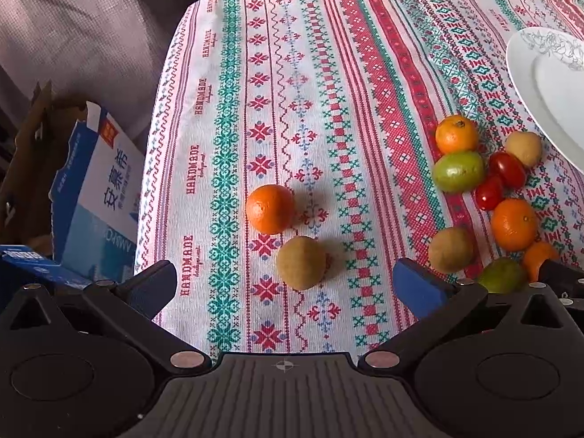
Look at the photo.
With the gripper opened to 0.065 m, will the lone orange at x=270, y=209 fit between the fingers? yep
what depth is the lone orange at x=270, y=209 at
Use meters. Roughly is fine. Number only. 0.19
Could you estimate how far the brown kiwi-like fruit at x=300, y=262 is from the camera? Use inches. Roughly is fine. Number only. 7
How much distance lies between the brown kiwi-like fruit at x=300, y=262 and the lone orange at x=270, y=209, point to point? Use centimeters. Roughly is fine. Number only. 4
